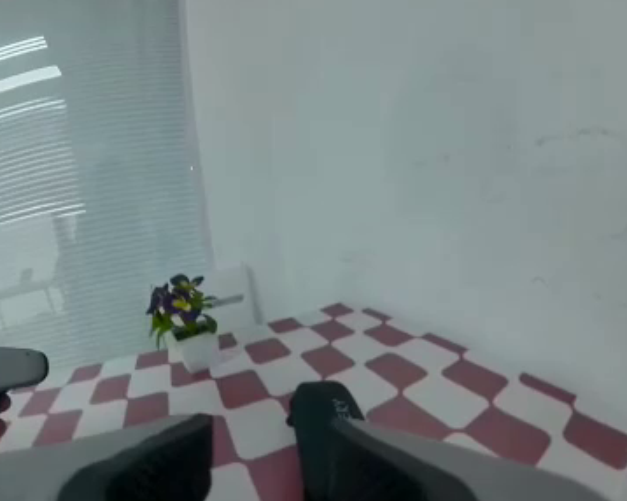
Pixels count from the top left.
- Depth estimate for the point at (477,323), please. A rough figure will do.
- Measured from the camera, the point at (477,323) is 39 centimeters away.
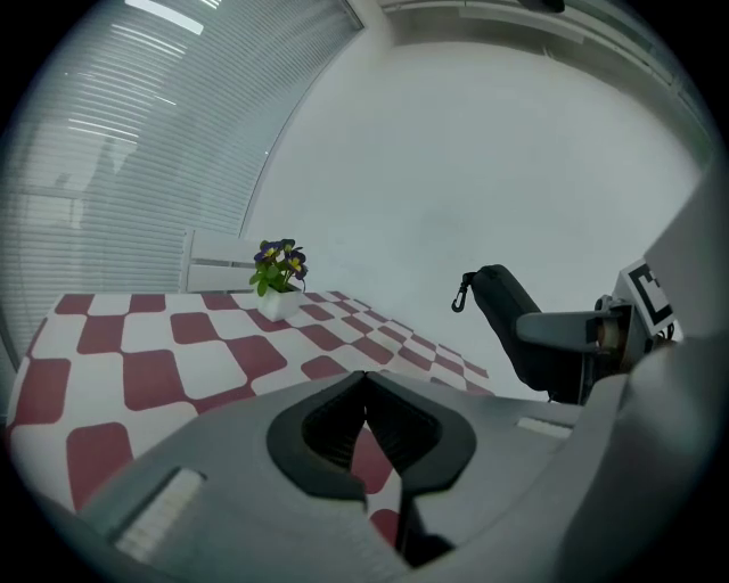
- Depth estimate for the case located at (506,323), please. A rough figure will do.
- Measured from the camera, the case located at (506,323) is 14 centimeters away.
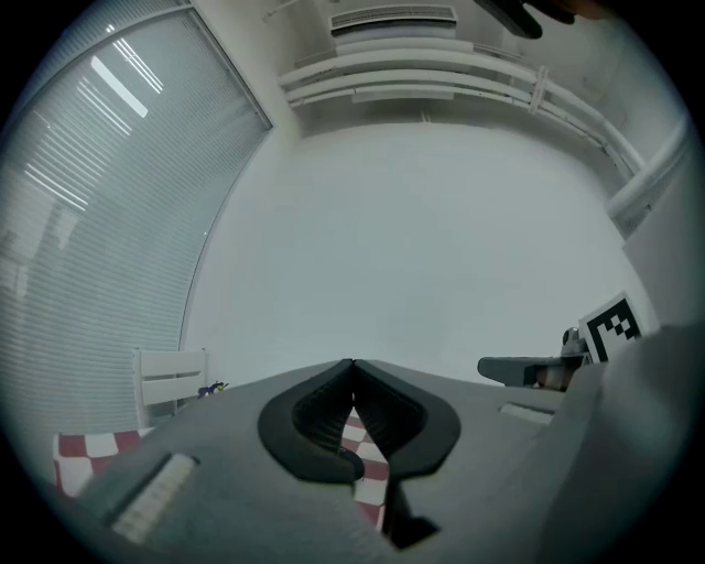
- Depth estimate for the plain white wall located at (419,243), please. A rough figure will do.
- Measured from the camera, the plain white wall located at (419,243) is 69 centimeters away.
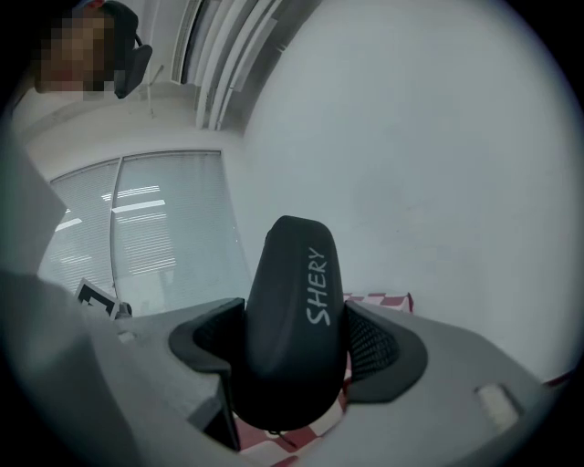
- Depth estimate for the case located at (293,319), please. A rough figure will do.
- Measured from the camera, the case located at (293,319) is 8 centimeters away.
